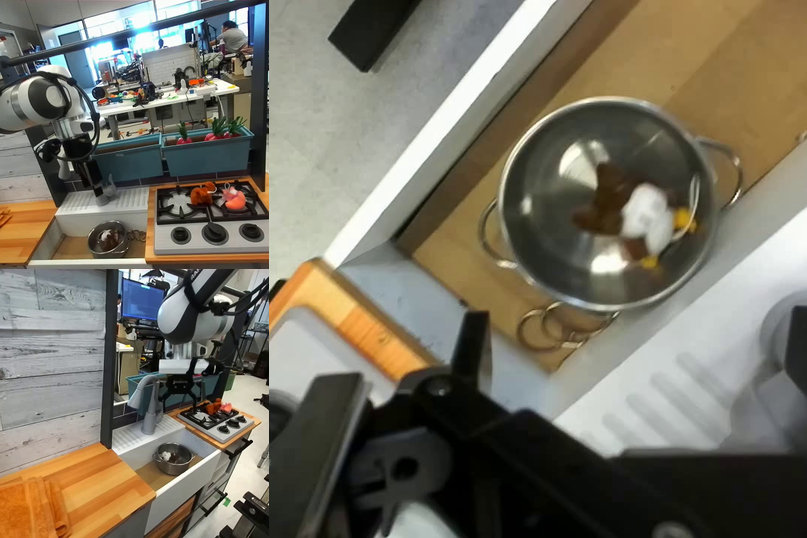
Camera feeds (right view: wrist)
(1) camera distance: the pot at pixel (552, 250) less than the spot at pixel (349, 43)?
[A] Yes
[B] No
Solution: [A]
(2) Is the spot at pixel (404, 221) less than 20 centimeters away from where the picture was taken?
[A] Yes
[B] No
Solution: [B]
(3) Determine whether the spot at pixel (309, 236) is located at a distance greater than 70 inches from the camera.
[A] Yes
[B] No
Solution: [B]
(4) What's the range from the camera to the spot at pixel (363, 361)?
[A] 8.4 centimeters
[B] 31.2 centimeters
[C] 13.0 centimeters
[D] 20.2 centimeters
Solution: [B]
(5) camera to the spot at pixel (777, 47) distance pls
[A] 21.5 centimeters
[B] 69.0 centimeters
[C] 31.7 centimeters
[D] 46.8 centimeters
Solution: [C]
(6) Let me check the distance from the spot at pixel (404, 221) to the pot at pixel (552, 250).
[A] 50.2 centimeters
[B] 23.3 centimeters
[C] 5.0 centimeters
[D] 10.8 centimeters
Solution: [D]
